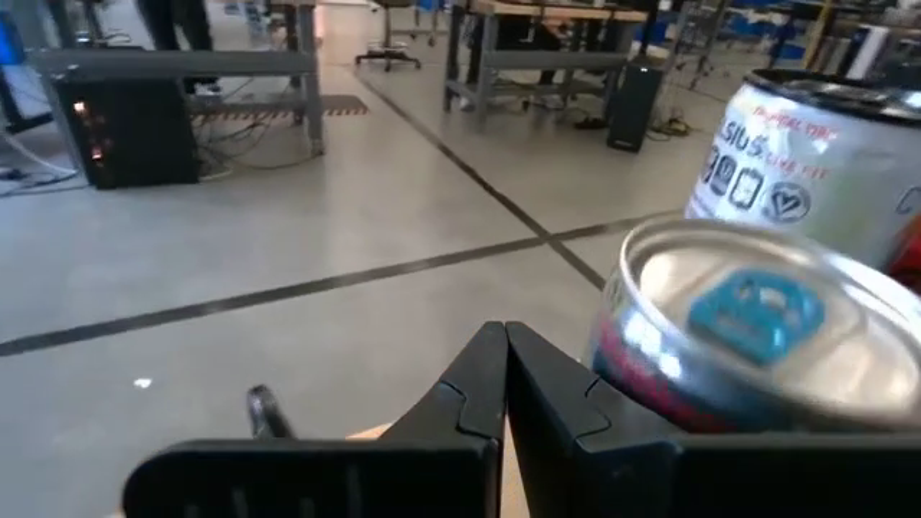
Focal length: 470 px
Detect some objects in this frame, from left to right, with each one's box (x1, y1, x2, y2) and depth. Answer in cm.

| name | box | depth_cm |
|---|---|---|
| gray metal workbench | [13, 0, 325, 155] | 198.2 |
| black computer tower | [55, 79, 200, 190] | 212.5 |
| black office chair | [355, 0, 422, 72] | 492.0 |
| gray metal workbench | [443, 0, 646, 130] | 332.9 |
| black computer tower | [606, 62, 663, 153] | 324.2 |
| aluminum beverage can | [685, 71, 921, 269] | 11.1 |

